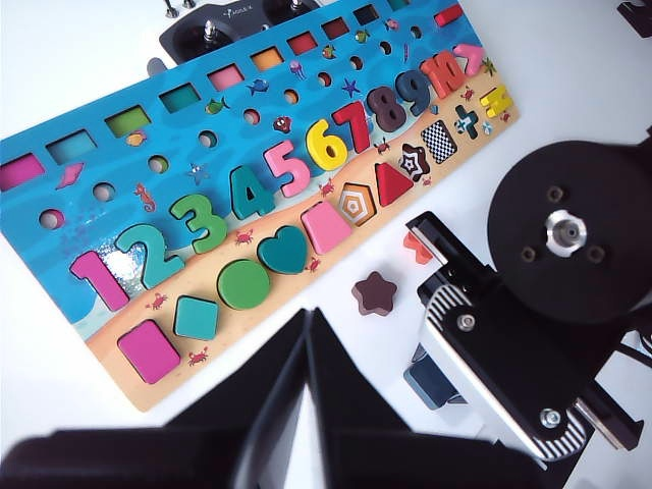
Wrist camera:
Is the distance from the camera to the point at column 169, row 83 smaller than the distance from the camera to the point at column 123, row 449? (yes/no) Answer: no
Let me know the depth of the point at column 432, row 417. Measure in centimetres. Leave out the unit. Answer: 34.5
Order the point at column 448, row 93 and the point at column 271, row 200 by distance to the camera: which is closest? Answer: point at column 271, row 200
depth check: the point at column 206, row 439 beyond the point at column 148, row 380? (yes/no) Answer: no
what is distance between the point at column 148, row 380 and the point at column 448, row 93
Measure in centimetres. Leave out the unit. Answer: 34.7
